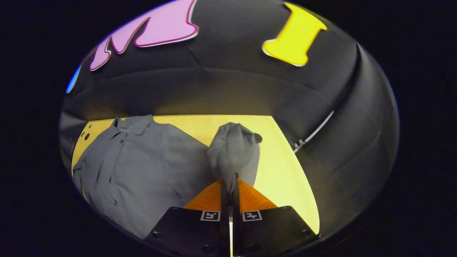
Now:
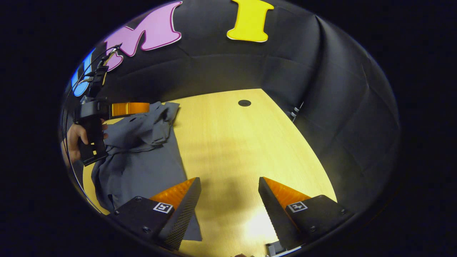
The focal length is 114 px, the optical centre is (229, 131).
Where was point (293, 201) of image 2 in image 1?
on the gripper
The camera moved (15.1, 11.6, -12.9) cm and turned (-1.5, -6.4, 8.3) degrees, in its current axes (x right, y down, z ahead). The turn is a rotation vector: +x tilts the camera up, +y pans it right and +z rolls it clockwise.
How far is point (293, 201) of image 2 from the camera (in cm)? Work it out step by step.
Match in image 1: it moves with the camera, so can't triangulate
Estimated depth ≈ 7.2 cm
